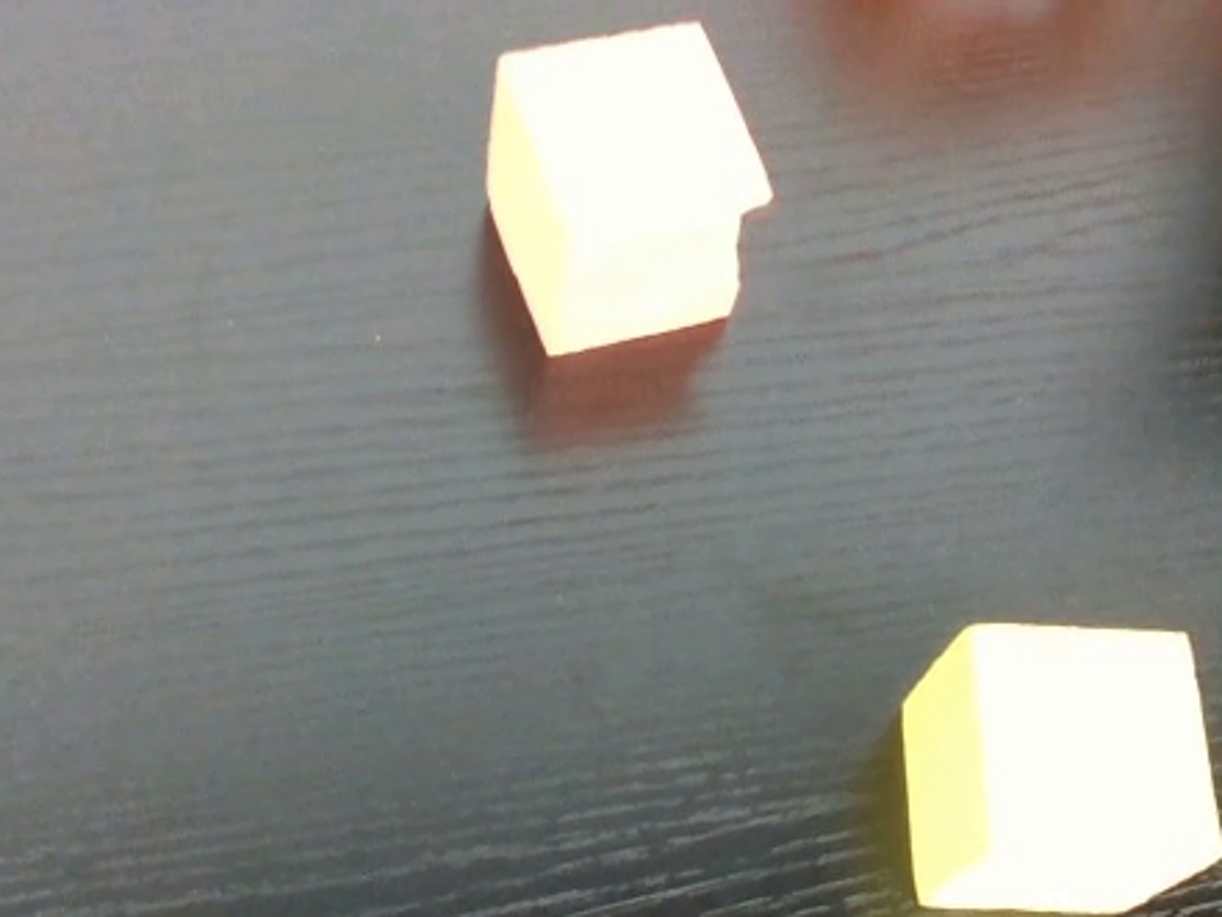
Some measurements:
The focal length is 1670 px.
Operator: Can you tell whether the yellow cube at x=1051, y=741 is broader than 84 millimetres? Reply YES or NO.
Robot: NO.
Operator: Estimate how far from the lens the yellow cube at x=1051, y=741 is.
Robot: Measured from the camera, the yellow cube at x=1051, y=741 is 25.5 centimetres away.
